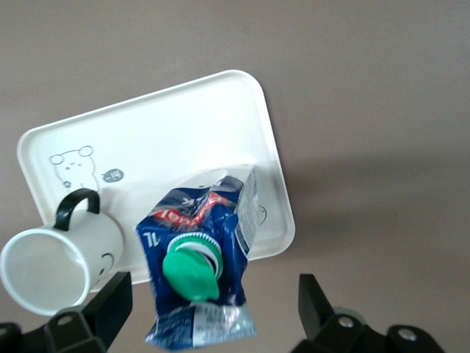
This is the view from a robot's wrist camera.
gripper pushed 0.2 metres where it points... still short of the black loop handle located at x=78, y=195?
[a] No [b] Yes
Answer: [a]
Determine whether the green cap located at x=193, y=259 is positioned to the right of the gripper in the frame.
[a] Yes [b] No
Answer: [b]
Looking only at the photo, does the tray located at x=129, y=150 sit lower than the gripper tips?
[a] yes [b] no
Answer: [b]
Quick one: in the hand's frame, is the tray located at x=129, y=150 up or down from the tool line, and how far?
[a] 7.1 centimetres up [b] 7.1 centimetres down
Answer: [a]
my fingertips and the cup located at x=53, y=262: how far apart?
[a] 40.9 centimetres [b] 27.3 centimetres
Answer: [b]
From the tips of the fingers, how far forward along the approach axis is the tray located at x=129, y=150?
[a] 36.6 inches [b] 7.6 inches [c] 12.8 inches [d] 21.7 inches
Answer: [b]
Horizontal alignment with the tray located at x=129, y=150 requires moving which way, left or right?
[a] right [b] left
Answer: [b]
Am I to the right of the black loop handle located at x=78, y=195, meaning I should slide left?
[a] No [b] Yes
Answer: [b]
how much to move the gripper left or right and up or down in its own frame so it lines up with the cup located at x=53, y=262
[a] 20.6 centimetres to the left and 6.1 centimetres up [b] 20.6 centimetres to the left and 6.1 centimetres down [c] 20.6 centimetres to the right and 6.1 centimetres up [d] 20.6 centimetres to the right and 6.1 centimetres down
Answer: [b]
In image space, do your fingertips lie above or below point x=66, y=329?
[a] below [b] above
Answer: [b]
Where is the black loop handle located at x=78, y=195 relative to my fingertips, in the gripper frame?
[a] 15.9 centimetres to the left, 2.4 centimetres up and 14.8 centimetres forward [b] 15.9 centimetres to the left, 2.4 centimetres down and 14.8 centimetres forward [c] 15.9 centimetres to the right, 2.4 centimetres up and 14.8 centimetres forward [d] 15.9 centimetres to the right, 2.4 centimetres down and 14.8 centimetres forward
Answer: [a]
